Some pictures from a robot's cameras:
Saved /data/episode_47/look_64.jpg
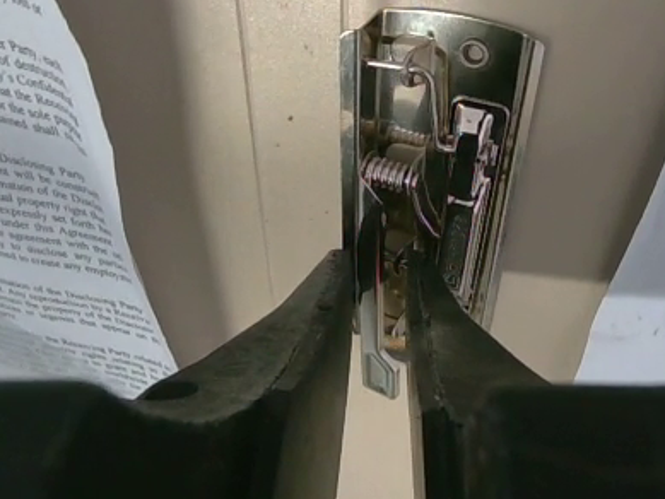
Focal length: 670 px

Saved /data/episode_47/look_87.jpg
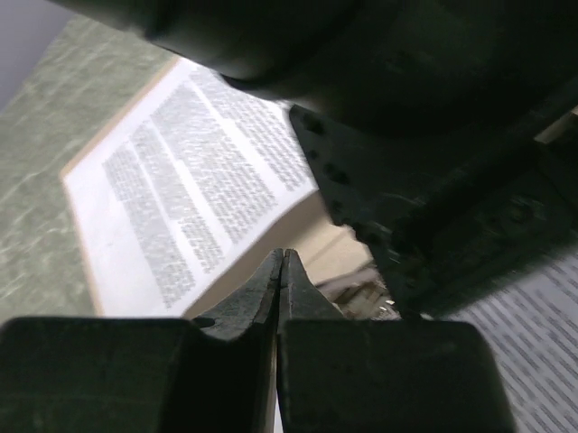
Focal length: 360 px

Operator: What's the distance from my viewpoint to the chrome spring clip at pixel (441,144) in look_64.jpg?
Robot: Around 126 millimetres.
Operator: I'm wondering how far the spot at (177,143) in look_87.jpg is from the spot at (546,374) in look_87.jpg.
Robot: Just about 263 millimetres.
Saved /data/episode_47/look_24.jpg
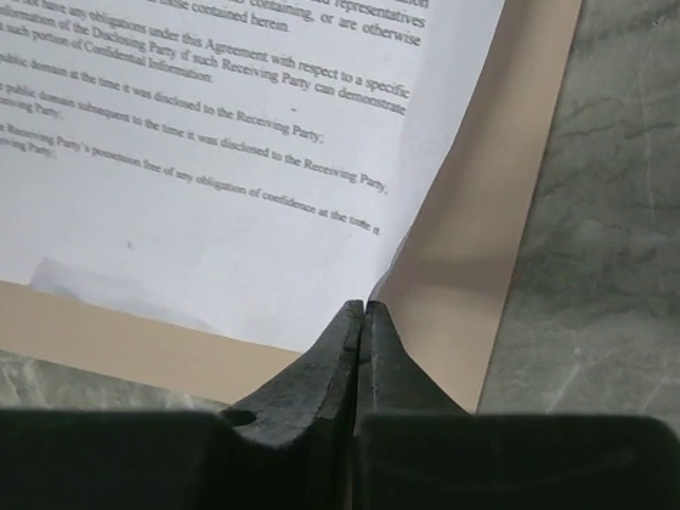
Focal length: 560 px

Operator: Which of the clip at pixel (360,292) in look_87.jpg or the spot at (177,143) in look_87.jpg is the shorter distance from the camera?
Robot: It's the clip at pixel (360,292) in look_87.jpg.
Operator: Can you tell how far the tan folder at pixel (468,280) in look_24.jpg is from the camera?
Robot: The depth is 160 millimetres.
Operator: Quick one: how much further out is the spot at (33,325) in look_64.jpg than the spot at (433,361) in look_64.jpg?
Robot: That's about 140 millimetres.
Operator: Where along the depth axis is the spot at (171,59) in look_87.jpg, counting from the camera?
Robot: Estimated at 317 millimetres.
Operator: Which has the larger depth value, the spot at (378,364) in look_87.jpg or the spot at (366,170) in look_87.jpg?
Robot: The spot at (366,170) in look_87.jpg, it's more distant.
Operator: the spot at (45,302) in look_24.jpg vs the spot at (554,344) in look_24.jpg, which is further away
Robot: Looks like the spot at (45,302) in look_24.jpg.
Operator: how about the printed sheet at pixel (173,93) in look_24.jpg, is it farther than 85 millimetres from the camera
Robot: yes
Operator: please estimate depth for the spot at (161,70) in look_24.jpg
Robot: 155 millimetres.
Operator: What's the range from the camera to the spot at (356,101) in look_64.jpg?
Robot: The spot at (356,101) in look_64.jpg sits about 126 millimetres away.
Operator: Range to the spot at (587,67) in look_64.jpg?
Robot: The depth is 109 millimetres.
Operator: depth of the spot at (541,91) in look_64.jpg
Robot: It's about 115 millimetres away.
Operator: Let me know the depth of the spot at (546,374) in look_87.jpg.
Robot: It's about 138 millimetres away.
